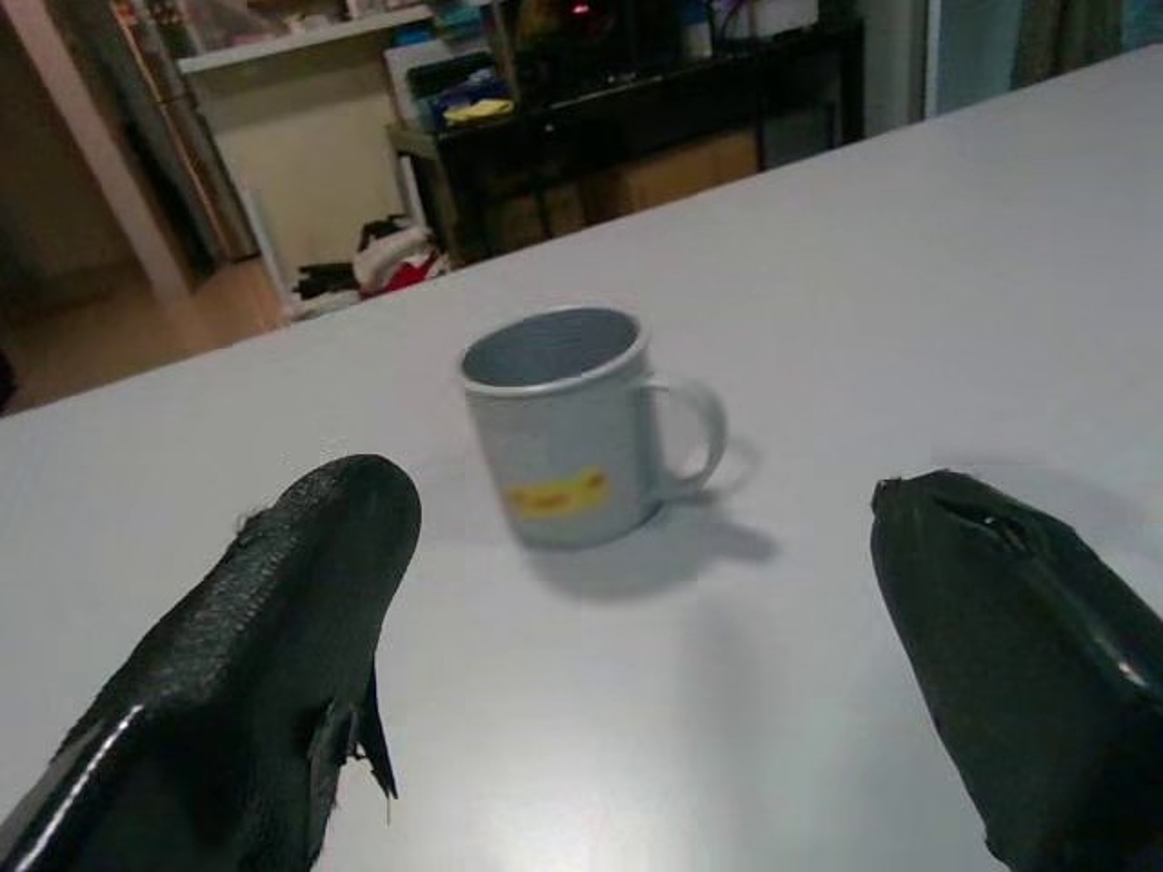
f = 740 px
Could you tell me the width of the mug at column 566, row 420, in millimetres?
91 mm
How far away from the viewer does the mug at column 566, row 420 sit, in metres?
0.285 m
